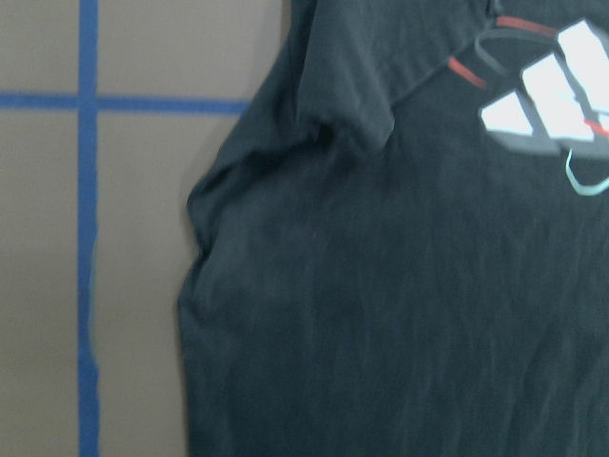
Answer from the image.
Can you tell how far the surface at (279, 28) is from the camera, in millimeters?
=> Around 278mm
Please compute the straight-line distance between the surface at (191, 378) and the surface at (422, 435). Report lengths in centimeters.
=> Around 14.8cm
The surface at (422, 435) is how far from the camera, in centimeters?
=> Around 27.8cm
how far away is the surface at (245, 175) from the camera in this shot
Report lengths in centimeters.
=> Around 26.5cm
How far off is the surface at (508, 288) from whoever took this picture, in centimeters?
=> Around 30.0cm
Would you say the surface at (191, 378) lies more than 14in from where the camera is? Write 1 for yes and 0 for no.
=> 0
